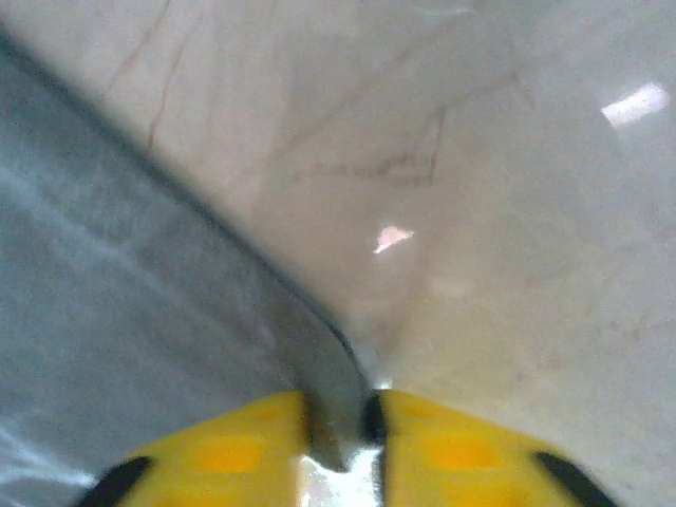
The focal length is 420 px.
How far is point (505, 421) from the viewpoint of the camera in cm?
9.2

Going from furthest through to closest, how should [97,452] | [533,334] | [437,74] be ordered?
[97,452] → [533,334] → [437,74]

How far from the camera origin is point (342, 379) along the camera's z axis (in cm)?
8.5

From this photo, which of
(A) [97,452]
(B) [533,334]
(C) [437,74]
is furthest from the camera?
(A) [97,452]

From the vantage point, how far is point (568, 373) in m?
0.08

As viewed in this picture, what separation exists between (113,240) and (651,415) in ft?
0.35

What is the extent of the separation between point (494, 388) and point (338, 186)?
0.181ft

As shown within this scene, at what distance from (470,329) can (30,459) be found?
137 millimetres

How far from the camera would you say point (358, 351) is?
85mm

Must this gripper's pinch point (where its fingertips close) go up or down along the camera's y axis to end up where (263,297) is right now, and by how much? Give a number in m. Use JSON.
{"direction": "up", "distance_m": 0.027}

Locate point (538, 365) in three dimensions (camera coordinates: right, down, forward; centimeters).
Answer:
(3.9, 2.1, 7.9)

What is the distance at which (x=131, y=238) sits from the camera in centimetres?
7.1

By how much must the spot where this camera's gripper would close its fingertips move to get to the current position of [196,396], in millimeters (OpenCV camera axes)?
(-33, -3, 2)

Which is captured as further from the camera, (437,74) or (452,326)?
(452,326)

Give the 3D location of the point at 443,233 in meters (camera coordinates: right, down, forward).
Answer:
(0.017, -0.003, 0.063)

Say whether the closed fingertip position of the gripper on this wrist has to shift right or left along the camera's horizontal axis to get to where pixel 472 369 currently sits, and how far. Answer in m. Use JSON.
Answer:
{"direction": "right", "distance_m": 0.026}

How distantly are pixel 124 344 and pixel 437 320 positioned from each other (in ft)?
0.21

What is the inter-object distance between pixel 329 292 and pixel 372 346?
0.02 metres

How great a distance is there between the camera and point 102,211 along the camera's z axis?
0.07 m

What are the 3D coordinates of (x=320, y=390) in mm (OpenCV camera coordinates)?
(-3, 28, 87)

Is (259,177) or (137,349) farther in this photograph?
(137,349)

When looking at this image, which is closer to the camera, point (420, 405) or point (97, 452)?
point (420, 405)

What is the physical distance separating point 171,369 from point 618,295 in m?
0.09

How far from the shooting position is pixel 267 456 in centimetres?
6.4

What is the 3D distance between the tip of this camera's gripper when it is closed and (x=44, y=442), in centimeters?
8.9

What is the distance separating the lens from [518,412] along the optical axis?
0.09 m

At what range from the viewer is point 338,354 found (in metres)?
0.08
